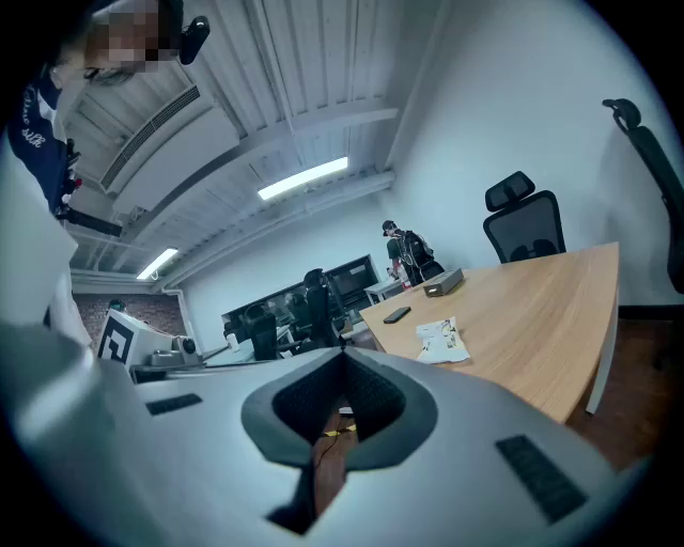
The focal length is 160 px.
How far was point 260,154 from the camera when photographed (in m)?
1.500

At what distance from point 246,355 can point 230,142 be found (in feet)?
6.564

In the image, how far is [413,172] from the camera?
2058mm

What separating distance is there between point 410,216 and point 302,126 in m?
2.166

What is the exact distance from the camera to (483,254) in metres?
1.476

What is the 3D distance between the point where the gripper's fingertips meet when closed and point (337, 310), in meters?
3.367

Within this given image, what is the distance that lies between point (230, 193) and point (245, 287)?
6.172ft

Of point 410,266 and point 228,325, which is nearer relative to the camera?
point 410,266

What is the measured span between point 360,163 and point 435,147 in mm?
1631

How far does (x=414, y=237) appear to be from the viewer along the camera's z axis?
180.8 cm

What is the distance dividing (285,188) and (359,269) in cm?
216.4

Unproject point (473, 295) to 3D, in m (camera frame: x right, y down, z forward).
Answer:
(0.524, 0.099, 0.529)

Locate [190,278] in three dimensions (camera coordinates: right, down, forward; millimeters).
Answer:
(-3688, 200, 3126)

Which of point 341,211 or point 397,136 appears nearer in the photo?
point 397,136

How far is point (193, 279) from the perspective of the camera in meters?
3.122

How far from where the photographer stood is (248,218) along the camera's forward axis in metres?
3.002

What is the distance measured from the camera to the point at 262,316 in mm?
1368

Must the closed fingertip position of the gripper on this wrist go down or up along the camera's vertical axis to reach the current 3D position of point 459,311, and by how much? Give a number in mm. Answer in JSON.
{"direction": "down", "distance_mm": 89}

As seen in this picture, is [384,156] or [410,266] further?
[384,156]

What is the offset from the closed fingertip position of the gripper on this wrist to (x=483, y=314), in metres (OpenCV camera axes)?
(0.423, 0.077, 0.267)

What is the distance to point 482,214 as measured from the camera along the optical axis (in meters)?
1.300

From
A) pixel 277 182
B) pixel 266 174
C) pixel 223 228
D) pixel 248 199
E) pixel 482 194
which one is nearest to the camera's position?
pixel 482 194

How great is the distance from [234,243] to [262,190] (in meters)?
1.475

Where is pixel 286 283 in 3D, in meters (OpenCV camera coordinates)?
(-1.081, 0.269, 3.135)

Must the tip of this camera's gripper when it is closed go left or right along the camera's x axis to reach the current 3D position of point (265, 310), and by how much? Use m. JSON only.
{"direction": "left", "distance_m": 0.716}

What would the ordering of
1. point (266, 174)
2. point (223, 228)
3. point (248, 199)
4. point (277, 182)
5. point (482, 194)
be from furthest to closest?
point (223, 228) > point (248, 199) > point (266, 174) > point (277, 182) > point (482, 194)

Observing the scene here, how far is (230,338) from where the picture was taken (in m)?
1.452
